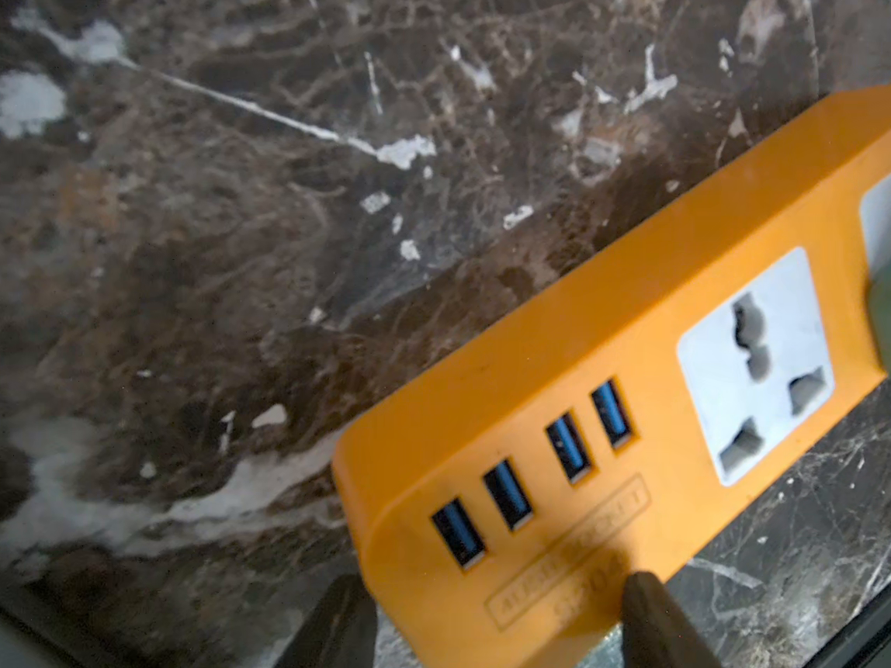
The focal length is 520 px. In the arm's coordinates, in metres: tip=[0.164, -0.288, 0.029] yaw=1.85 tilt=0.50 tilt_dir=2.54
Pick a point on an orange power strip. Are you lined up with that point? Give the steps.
Orange power strip: at (556, 465)
Going straight down, the gripper lands at: (491, 603)
Error right in the picture ≈ 0.007 m
Error up in the picture ≈ 0.027 m
Picture right, in the arm's axes = (cos(yaw), sin(yaw)) = (cos(1.85), sin(1.85)) = (-0.276, 0.961)
Picture up, in the arm's axes = (-sin(yaw), cos(yaw)) = (-0.961, -0.276)
Move = error right * picture right + error up * picture up = 0.007 * (-0.276, 0.961) + 0.027 * (-0.961, -0.276) = (-0.028, -0.001) m
Goal = tip + move = (0.164, -0.288) + (-0.028, -0.001) = (0.136, -0.289) m
Distance to move = sqrt((-0.028)^2 + (-0.001)^2) = 0.028 m
Lined up (within 0.02 m)? 0.028 >= 0.02, so no
